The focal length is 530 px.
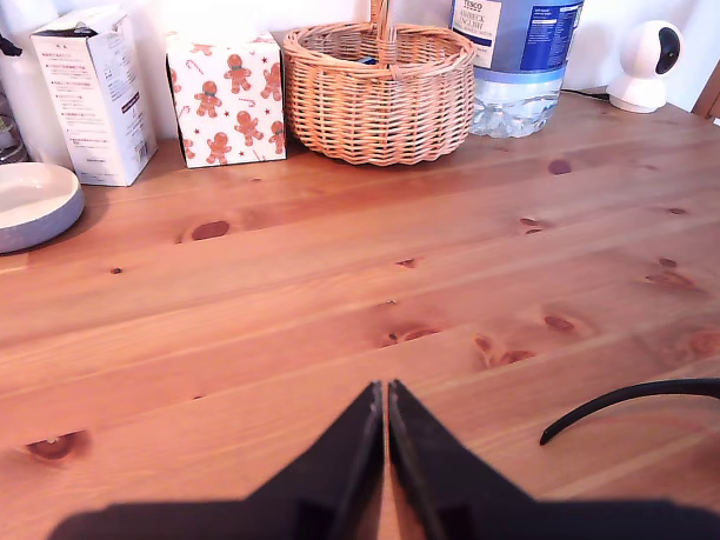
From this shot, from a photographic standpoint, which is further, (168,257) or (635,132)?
(635,132)

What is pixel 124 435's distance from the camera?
335 mm

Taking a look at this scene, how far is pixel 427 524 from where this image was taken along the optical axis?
81 millimetres

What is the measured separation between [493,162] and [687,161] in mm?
194

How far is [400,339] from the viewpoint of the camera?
37.9 centimetres

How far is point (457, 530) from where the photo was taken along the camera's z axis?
0.06 m

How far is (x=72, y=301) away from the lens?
0.43 meters

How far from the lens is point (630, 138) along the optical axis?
0.59m

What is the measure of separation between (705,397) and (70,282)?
0.48m

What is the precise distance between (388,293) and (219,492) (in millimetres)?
188

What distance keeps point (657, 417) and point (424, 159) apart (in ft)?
1.17

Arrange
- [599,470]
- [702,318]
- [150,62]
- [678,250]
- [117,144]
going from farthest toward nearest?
1. [150,62]
2. [117,144]
3. [678,250]
4. [702,318]
5. [599,470]

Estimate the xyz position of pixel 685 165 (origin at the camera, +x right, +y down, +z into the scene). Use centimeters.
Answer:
(32.8, -10.6, 53.8)

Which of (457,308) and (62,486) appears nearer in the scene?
(62,486)

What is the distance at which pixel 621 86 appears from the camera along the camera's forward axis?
71.5cm

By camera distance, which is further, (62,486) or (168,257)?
(168,257)

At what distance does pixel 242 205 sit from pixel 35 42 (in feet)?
0.72

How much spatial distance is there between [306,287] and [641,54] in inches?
22.81

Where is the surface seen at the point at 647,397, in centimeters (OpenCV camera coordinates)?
(18.0, 7.9, 33.0)

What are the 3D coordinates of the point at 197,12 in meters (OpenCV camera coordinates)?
(-0.175, -0.277, 0.584)

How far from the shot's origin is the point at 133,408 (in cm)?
35.1

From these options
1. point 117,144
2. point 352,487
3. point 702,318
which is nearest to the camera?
point 352,487

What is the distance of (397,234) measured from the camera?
47.4 cm
